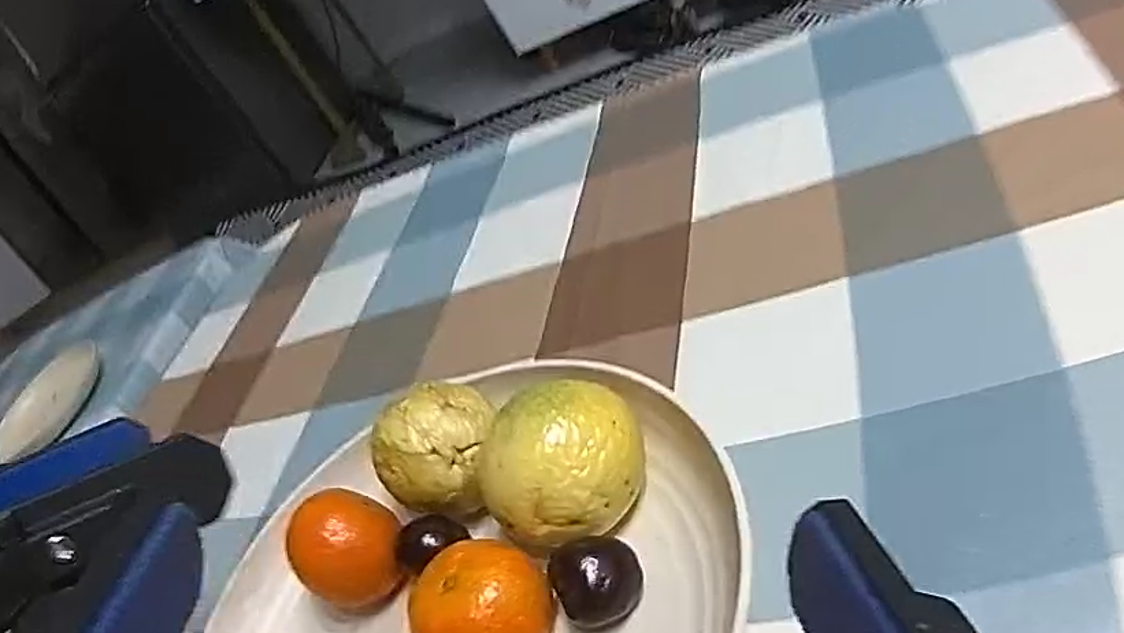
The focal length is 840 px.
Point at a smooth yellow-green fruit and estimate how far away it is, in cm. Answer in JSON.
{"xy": [566, 455], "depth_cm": 23.4}
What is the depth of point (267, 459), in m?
0.405
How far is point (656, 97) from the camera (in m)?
0.469
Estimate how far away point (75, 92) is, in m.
2.122
